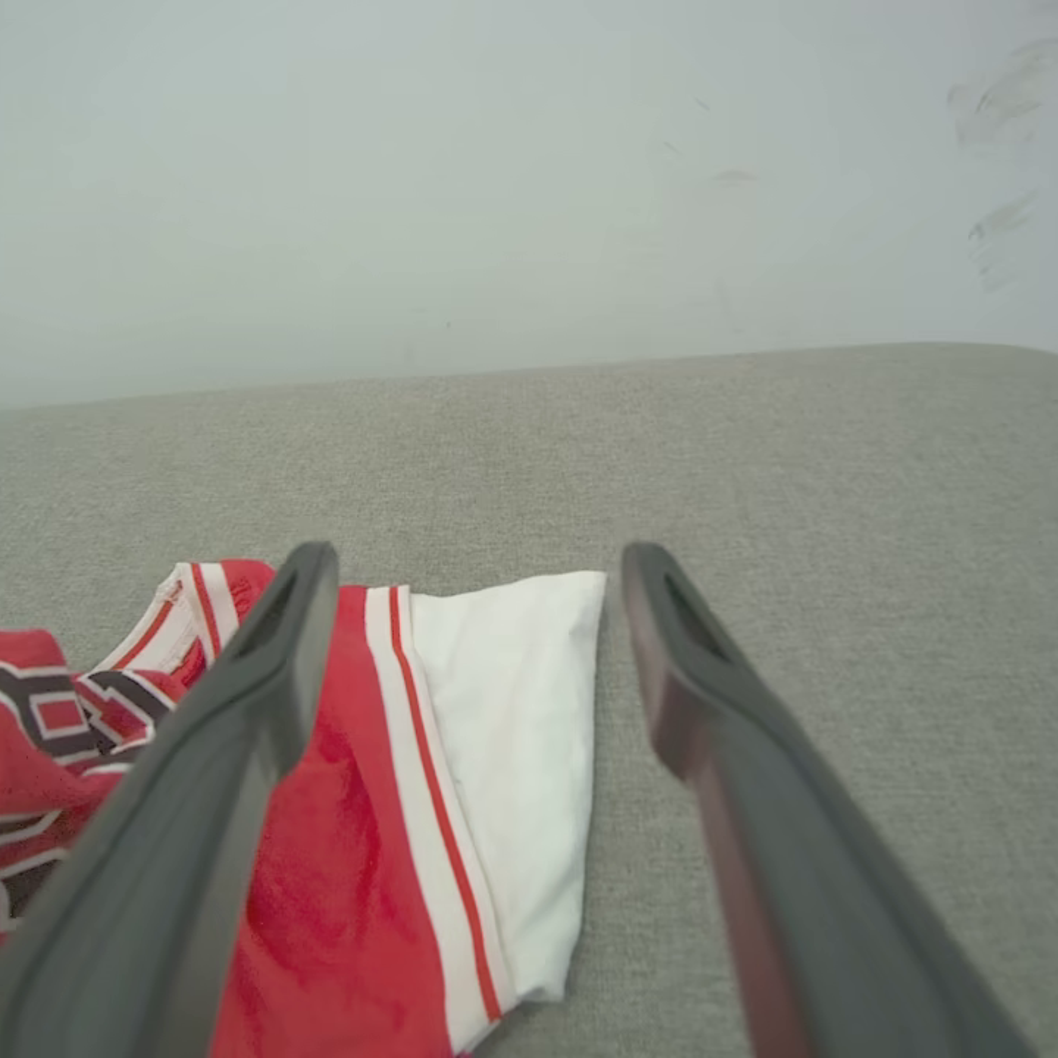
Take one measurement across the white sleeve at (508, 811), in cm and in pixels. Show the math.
Physical span ≈ 12.7 cm
Edges: (508, 585), (508, 966)
Apparent span = 966 − 585 = 381 px
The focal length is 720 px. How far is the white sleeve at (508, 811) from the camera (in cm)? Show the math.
Depth = focal length × physical span ÷ apparent span = 720 × 12.7 ÷ 381 = 24.0 cm
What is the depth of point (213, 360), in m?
0.652
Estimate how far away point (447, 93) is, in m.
0.508
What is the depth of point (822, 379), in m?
0.411
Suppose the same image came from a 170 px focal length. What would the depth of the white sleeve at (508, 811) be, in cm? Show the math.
Depth = focal length × physical span ÷ apparent span = 170 × 12.7 ÷ 381 = 5.7 cm
